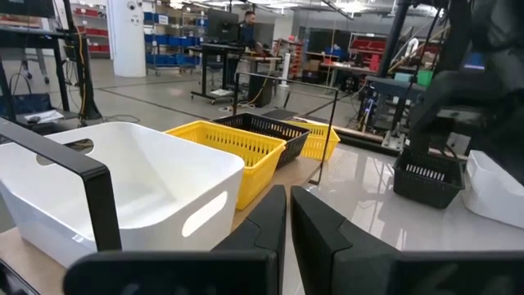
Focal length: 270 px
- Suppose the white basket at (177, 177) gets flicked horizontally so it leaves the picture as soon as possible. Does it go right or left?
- left
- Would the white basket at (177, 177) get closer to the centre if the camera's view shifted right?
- no
